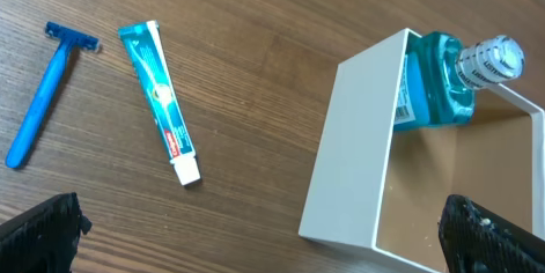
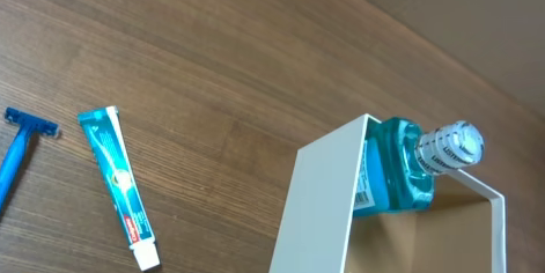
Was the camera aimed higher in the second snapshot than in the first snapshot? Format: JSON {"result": "yes"}
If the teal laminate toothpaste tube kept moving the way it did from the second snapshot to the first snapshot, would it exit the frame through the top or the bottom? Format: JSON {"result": "the top"}
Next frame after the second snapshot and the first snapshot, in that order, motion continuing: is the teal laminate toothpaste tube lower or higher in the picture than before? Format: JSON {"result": "higher"}
